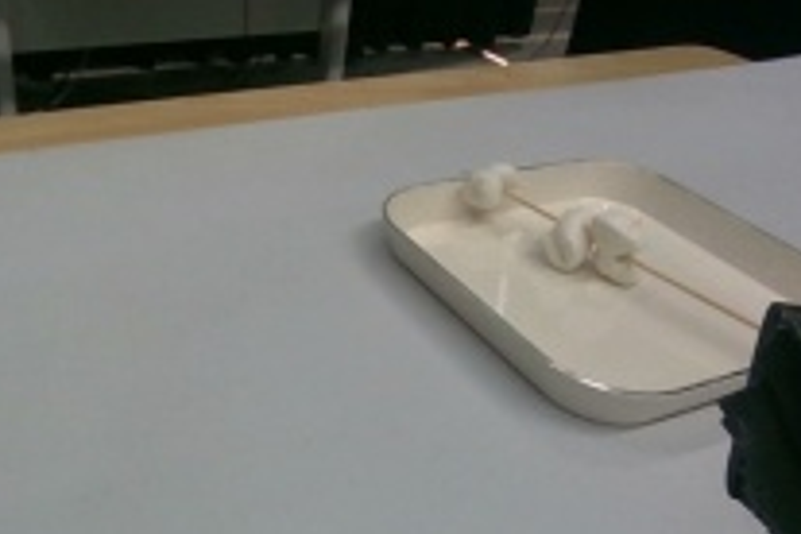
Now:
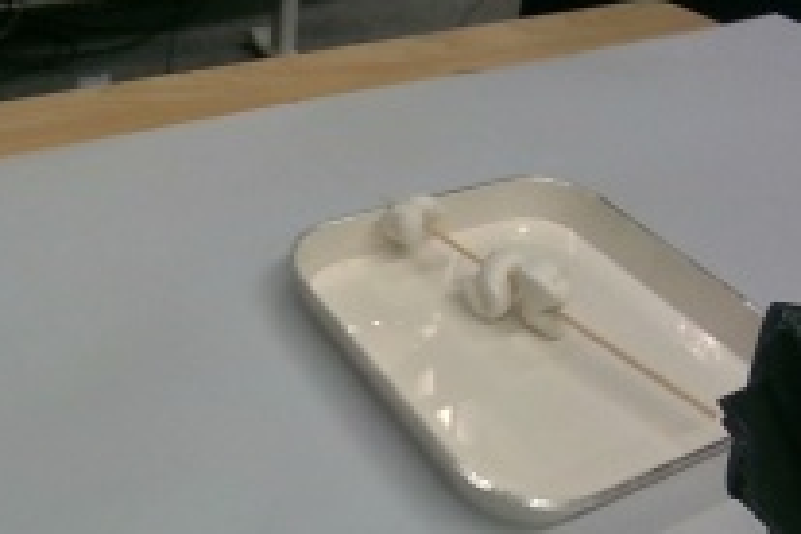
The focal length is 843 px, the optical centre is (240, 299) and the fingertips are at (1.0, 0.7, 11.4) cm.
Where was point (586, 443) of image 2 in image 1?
[667, 364]
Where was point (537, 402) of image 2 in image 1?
[619, 333]
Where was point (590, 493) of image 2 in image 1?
[679, 387]
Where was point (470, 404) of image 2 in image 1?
[555, 334]
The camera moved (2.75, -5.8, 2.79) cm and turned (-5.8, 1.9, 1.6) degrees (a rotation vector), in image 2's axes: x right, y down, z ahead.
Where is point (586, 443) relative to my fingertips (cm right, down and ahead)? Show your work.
In image 1: (667, 364)
Lens distortion: small
Without the rotation = (667, 364) rotated by (5.8, -1.9, -1.6) degrees = (632, 267)
Parallax in y = 267 - 443 = -176 px
Pixels from centre = 267 - 299 = -32 px
Depth = (focal length * move down - pixels from centre * move ahead) / parallax = (843 * (-5.8) - (-32) * 2.79) / (-176) = (-4889.4 - (-89.28)) / (-176) = -4800.12 / (-176) = 27.3 cm
Right of the camera = (x - centre x) * depth / focal length = (586 - 240) * 27.3 / 843 = 11.2 cm
Down from the camera = (y - centre y) * depth / focal length = (443 - 299) * 27.3 / 843 = 4.7 cm
Offset = (right, down, depth) - fingertips = (11.2, 4.7, 27.3) - (1.0, 0.7, 11.4) = (10.2, 4.0, 15.9) cm
Between the fingers? no
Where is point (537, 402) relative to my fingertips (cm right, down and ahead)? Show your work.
In image 1: (619, 333)
Lens distortion: small
Without the rotation = (619, 333) rotated by (5.8, -1.9, -1.6) degrees = (586, 238)
Parallax in y = 238 - 402 = -164 px
Pixels from centre = 238 - 299 = -61 px
Depth = (focal length * move down - pixels from centre * move ahead) / parallax = (843 * (-5.8) - (-61) * 2.79) / (-164) = (-4889.4 - (-170.19)) / (-164) = -4719.21 / (-164) = 28.8 cm
Right of the camera = (x - centre x) * depth / focal length = (537 - 240) * 28.8 / 843 = 10.1 cm
Down from the camera = (y - centre y) * depth / focal length = (402 - 299) * 28.8 / 843 = 3.5 cm
Offset = (right, down, depth) - fingertips = (10.1, 3.5, 28.8) - (1.0, 0.7, 11.4) = (9.1, 2.8, 17.4) cm
Between the fingers? no
